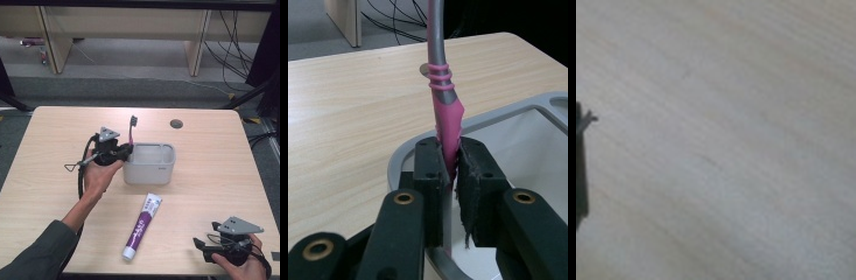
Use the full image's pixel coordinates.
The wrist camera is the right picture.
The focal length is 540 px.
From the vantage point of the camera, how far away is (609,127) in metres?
0.14

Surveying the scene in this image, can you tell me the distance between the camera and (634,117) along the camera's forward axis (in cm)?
14.6

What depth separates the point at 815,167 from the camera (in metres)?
0.14

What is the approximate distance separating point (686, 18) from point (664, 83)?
0.02 metres

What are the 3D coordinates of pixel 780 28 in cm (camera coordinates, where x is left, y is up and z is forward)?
(-1.9, 3.3, 15.8)

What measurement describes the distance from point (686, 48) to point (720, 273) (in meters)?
0.07

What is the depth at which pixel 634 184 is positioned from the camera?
138 millimetres

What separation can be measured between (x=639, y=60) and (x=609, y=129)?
2.3cm

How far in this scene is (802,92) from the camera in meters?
0.15

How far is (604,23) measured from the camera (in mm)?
162

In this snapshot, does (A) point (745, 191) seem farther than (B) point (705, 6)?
No

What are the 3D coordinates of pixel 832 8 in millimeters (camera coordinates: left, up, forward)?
(-35, 40, 160)

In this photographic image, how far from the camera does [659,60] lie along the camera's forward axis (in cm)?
15.5

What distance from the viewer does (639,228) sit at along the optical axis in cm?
13.2

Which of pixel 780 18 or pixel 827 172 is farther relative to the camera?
pixel 780 18

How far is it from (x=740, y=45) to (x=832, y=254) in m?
0.06

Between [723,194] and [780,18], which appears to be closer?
[723,194]

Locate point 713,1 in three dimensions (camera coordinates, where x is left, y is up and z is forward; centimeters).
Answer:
(0.1, 4.3, 16.4)

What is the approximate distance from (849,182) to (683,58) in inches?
2.28

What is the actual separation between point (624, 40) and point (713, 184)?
5.3cm

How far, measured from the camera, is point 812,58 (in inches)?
6.01
